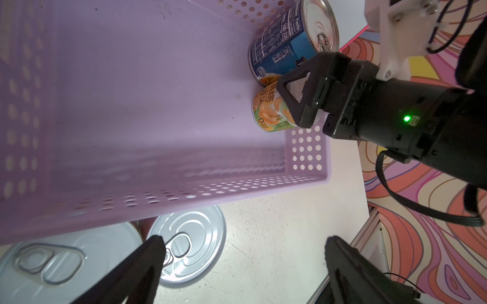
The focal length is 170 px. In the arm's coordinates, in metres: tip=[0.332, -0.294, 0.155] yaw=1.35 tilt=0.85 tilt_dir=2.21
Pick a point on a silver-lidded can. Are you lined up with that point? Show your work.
Silver-lidded can: at (301, 34)
Going straight down, the gripper lands at: (192, 216)
Gap right in the image ≈ 0.113 m
Gap up in the image ≈ 0.200 m
Image right, in the arm's axes = (cos(yaw), sin(yaw)) = (cos(1.35), sin(1.35)) = (0.219, 0.976)
Image up, in the arm's axes = (-sin(yaw), cos(yaw)) = (-0.976, 0.219)
Move = gap right × image right + gap up × image up = 0.113 × (0.219, 0.976) + 0.200 × (-0.976, 0.219) = (-0.170, 0.154) m
Target = tip + move = (0.332, -0.294) + (-0.170, 0.154) = (0.162, -0.140) m
Distance to move = √((-0.170)² + 0.154²) = 0.229 m
Lined up (within 0.02 m)? 0.229 ≥ 0.02, so no
